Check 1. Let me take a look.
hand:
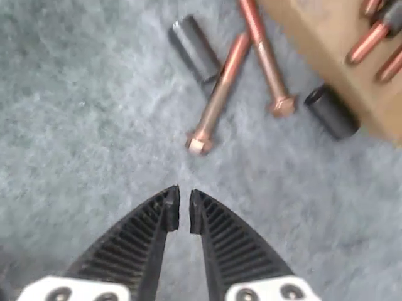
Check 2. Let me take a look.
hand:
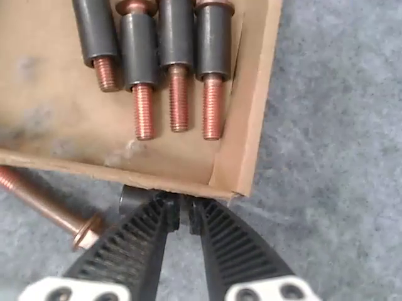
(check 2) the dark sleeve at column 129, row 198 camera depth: 13.0 cm
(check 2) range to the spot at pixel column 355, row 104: 16.9 cm
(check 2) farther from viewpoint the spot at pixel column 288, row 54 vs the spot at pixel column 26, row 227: the spot at pixel column 288, row 54
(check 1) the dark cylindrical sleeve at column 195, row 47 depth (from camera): 15.8 cm
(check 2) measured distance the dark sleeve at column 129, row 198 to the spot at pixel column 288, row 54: 12.1 cm
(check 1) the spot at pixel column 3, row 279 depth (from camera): 18.6 cm
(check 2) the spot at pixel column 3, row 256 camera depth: 13.5 cm
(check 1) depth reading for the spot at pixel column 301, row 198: 20.1 cm
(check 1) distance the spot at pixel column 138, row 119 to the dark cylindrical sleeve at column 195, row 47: 5.6 cm
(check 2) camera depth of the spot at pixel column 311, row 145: 16.2 cm
